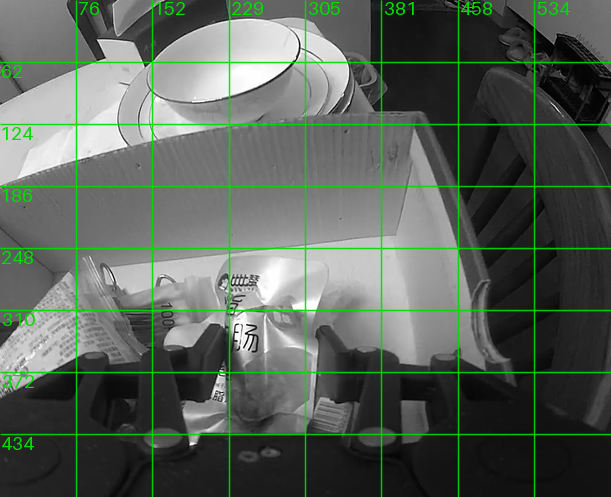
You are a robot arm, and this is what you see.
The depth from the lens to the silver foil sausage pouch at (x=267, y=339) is 5.3 inches.
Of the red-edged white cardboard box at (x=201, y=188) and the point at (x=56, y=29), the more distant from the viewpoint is the point at (x=56, y=29).
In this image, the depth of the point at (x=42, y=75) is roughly 36.8 inches.
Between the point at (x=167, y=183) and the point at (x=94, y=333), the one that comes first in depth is the point at (x=94, y=333).
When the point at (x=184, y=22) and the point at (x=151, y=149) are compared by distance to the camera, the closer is the point at (x=151, y=149).
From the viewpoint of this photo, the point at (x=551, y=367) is 9.1 inches away.
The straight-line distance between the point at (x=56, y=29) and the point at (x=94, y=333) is 48.9 inches.
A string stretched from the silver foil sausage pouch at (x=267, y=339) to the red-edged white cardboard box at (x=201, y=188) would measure 3.8 inches.
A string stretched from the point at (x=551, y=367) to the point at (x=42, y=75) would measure 59.6 inches.
